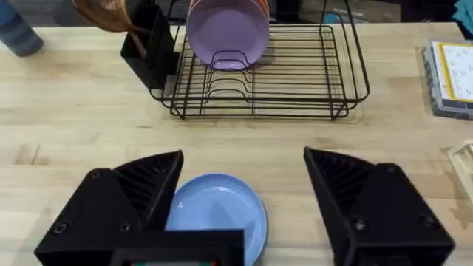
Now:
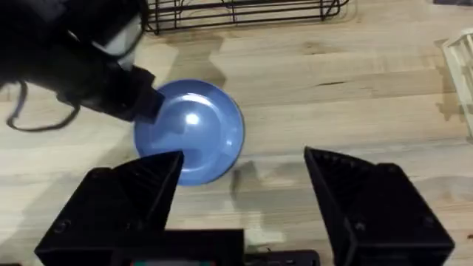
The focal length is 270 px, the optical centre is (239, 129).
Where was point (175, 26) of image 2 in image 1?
[199, 113]
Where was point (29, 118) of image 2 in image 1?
[47, 182]
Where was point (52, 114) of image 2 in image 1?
[67, 181]
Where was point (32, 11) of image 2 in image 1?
moved
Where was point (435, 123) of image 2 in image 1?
[452, 229]
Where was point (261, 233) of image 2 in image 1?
out of view
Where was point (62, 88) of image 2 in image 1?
moved
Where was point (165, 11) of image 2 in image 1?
[193, 100]
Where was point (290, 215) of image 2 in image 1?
out of view
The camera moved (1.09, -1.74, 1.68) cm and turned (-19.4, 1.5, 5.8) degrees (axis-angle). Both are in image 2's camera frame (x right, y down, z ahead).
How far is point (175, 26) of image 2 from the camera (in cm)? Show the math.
Same point in image 1: (199, 113)
Lens distortion: small
Corrected for the turn = (199, 113) rotated by (19.4, -1.5, -5.8) degrees = (182, 20)
Shift in x = 182 - 175 = 7 px, too small to triangulate
Depth ≈ 52.0 cm
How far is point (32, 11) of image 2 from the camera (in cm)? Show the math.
Same point in image 1: it moved, so can't triangulate
Depth ≈ 19.4 cm
